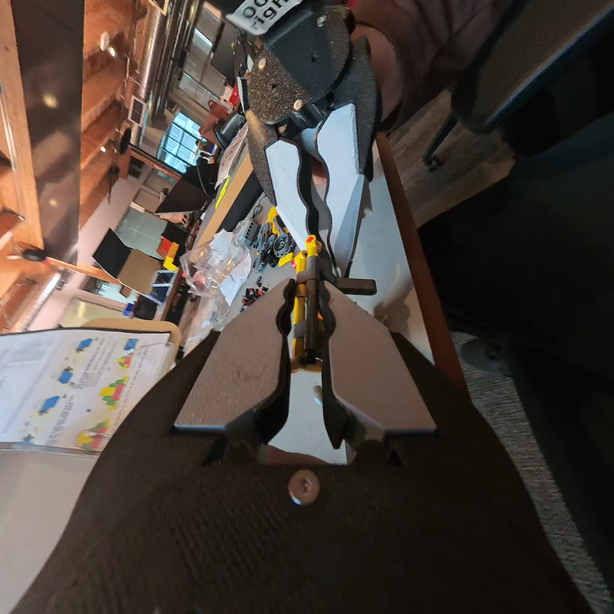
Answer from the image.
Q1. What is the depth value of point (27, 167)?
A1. Approx. 4076 millimeters

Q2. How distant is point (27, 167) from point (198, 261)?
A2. Approx. 5848 millimeters

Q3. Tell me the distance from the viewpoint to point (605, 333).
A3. Approx. 177 millimeters

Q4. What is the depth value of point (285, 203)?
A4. Approx. 176 millimeters

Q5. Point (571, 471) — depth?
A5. Approx. 250 millimeters

